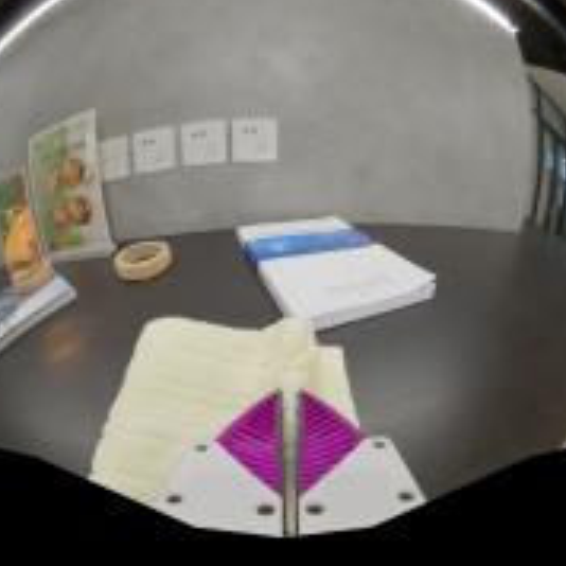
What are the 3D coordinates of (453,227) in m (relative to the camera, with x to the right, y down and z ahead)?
(0.471, -0.155, 0.656)

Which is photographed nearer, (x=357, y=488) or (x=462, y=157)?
(x=357, y=488)

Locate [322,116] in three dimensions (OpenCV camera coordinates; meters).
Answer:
(0.081, -0.341, 0.491)

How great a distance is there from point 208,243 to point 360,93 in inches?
17.83

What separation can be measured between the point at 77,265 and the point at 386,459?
1.985 feet

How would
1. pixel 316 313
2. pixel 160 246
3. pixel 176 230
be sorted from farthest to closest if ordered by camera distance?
pixel 176 230
pixel 160 246
pixel 316 313

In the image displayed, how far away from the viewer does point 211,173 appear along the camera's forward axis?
0.51m

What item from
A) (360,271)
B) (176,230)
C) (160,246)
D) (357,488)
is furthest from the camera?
(176,230)

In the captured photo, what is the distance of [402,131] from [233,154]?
0.38 m

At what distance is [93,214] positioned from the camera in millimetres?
452

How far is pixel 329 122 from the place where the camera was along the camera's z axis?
1.640 feet

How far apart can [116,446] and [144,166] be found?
51.6 centimetres

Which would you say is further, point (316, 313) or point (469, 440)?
point (316, 313)

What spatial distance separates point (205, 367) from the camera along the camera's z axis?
0.662ft

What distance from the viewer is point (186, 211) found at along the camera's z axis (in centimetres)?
54.1

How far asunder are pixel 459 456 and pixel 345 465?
0.527 ft

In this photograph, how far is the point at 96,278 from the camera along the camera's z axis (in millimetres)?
409

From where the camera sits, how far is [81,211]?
443 mm

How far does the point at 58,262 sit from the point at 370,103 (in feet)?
2.54

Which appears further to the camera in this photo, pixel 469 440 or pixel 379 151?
pixel 379 151

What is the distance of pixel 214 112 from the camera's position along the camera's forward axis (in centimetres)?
45.5

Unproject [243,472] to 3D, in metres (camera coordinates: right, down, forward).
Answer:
(-0.014, 0.065, 0.078)

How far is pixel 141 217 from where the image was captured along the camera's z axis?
0.53 metres
